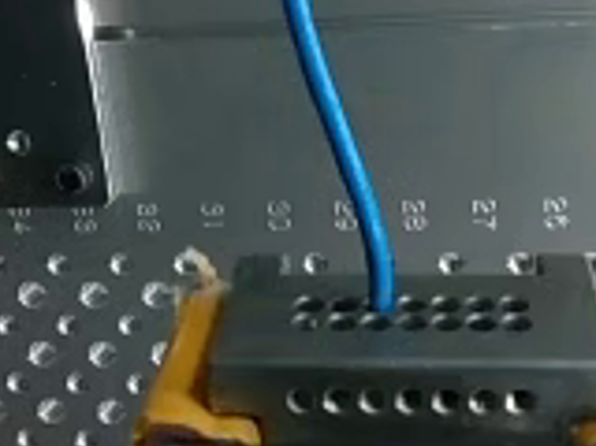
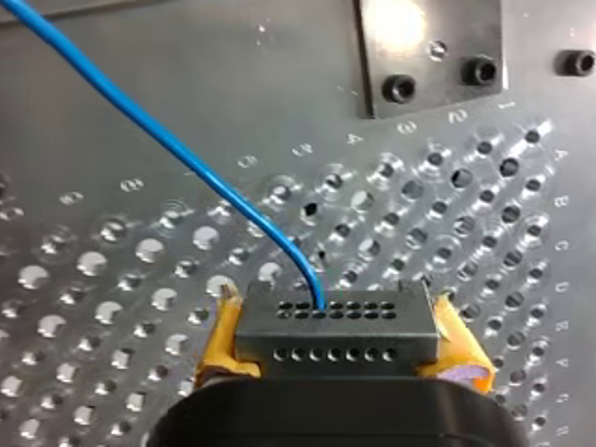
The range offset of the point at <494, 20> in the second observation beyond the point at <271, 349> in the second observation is eight centimetres.
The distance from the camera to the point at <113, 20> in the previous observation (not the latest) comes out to thirty-two centimetres.
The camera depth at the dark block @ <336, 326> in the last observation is eleven centimetres.
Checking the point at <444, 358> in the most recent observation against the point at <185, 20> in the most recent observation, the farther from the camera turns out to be the point at <185, 20> in the most recent observation.
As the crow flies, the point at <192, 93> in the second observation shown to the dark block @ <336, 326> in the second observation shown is eleven centimetres.
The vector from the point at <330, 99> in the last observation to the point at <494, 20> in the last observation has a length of six centimetres.
